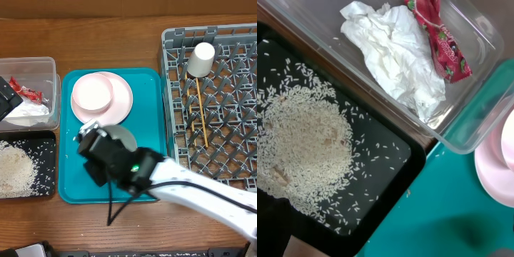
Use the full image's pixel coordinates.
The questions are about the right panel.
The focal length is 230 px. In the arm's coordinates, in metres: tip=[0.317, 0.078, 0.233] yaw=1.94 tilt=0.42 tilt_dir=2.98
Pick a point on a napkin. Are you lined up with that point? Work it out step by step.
Napkin: pixel (389, 49)
Going straight down, the gripper lands at: (366, 136)
Error right in the picture ≈ 0.027 m
Error up in the picture ≈ 0.114 m
Picture right, in the arm's axes = (cos(yaw), sin(yaw)) = (cos(1.94), sin(1.94)) = (-0.361, 0.933)
Picture up, in the arm's axes = (-sin(yaw), cos(yaw)) = (-0.933, -0.361)
Move = error right · picture right + error up · picture up = 0.027 · (-0.361, 0.933) + 0.114 · (-0.933, -0.361) = (-0.116, -0.016) m
New position = tip + move = (0.317, 0.078) + (-0.116, -0.016) = (0.201, 0.062) m
Distance to move = √((-0.116)² + (-0.016)²) = 0.117 m
Lined up (within 0.02 m)? 0.117 ≥ 0.02, so no
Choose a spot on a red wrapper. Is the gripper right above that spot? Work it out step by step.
Red wrapper: pixel (443, 43)
Going straight down, the gripper lands at: (366, 136)
Error right in the picture ≈ 0.089 m
Error up in the picture ≈ 0.120 m
Picture right, in the arm's axes = (cos(yaw), sin(yaw)) = (cos(1.94), sin(1.94)) = (-0.361, 0.933)
Picture up, in the arm's axes = (-sin(yaw), cos(yaw)) = (-0.933, -0.361)
Move = error right · picture right + error up · picture up = 0.089 · (-0.361, 0.933) + 0.120 · (-0.933, -0.361) = (-0.144, 0.040) m
New position = tip + move = (0.317, 0.078) + (-0.144, 0.040) = (0.173, 0.118) m
Distance to move = √((-0.144)² + 0.040²) = 0.149 m
Lined up (within 0.02 m)? 0.149 ≥ 0.02, so no
